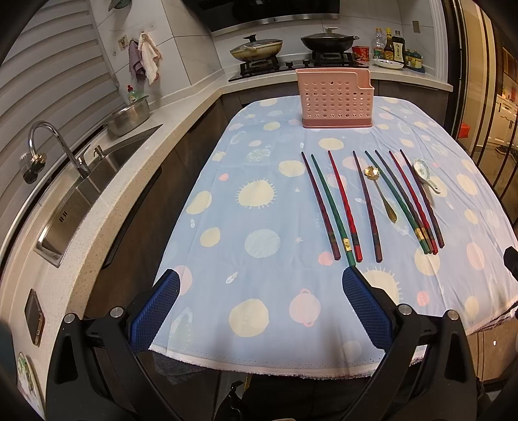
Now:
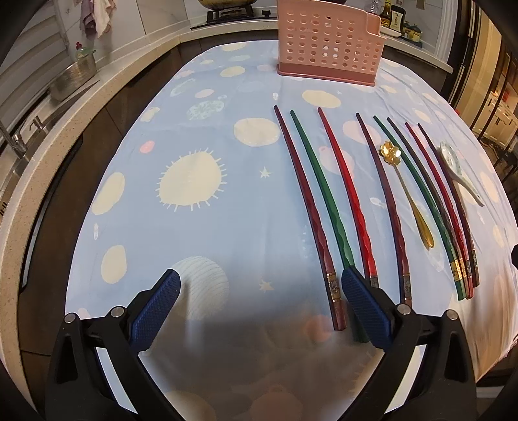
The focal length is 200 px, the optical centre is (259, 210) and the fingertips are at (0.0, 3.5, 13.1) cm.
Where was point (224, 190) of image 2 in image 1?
[276, 199]
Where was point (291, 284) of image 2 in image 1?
[311, 238]
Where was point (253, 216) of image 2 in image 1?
[291, 210]
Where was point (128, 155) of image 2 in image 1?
[210, 181]
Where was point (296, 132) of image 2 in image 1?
[314, 167]
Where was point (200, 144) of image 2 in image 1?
[259, 175]
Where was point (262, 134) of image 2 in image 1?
[295, 169]
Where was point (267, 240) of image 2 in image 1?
[299, 220]
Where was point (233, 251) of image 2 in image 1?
[282, 226]
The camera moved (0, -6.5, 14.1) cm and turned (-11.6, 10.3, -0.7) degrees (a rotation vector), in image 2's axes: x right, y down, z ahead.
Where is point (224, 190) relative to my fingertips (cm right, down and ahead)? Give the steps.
Match in image 1: (276, 199)
Lens distortion: small
Corrected for the turn = (276, 199) rotated by (11.6, -10.3, 0.7) degrees = (240, 157)
Disparity in y = 157 - 190 = -33 px
Pixels from centre = 157 - 210 = -53 px
Depth = (focal length * move down - pixels from centre * move ahead) / disparity = (200 * (-6.5) - (-53) * 14.1) / (-33) = (-1300 - (-747.3)) / (-33) = -552.7 / (-33) = 16.7 cm
Right of the camera = (x - centre x) * depth / focal length = (224 - 259) * 16.7 / 200 = -2.9 cm
Down from the camera = (y - centre y) * depth / focal length = (190 - 210) * 16.7 / 200 = -1.7 cm
From the fingertips = (right, down, depth) - fingertips = (-2.9, -1.7, 16.7) - (0.0, 3.5, 13.1) = (-2.9, -5.2, 3.6) cm
If I closed now, would that point be between the fingertips? no
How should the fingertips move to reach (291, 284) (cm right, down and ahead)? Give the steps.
Match in image 1: (311, 238)
Lens distortion: small
Corrected for the turn = (311, 238) rotated by (11.6, -10.3, 0.7) degrees = (273, 197)
Disparity in y = 197 - 284 = -87 px
Pixels from centre = 197 - 210 = -13 px
Depth = (focal length * move down - pixels from centre * move ahead) / disparity = (200 * (-6.5) - (-13) * 14.1) / (-87) = (-1300 - (-183.3)) / (-87) = -1116.7 / (-87) = 12.8 cm
Right of the camera: about 2.2 cm
Down from the camera: about 5.1 cm
From the fingertips = (right, down, depth) - fingertips = (2.2, 5.1, 12.8) - (0.0, 3.5, 13.1) = (2.2, 1.6, -0.3) cm
If I closed now, would that point be between the fingertips? maybe
